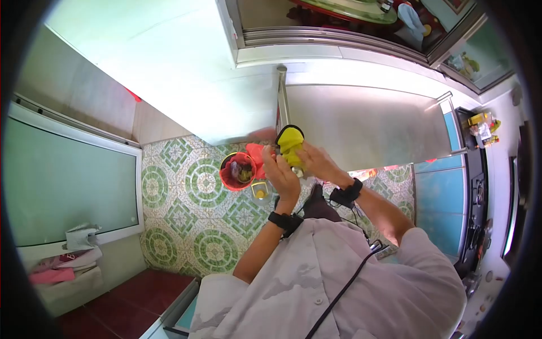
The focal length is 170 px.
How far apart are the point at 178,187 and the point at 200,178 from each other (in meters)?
0.235

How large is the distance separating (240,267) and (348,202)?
12.30 inches

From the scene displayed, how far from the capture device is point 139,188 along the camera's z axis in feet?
4.497

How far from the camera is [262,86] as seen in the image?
23.59 inches

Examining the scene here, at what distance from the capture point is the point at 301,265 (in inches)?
10.15

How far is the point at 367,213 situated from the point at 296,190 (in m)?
0.188

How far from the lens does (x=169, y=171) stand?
4.656 feet

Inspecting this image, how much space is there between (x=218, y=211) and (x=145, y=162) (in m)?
0.942

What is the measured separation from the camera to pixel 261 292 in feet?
0.726

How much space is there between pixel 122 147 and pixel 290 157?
5.396 ft

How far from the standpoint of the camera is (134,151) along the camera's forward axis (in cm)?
135.9

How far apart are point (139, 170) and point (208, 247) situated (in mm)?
1018

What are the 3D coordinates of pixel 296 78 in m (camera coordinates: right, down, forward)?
(0.105, -0.310, 0.560)

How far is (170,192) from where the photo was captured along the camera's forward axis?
54.86 inches

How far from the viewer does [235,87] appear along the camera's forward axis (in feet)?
1.902

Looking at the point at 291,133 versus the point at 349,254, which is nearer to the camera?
the point at 349,254

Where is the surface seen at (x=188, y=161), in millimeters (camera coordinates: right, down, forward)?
(-696, -35, 1418)

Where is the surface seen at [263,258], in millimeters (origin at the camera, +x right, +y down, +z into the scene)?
(-9, 209, 351)

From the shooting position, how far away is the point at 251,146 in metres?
1.109
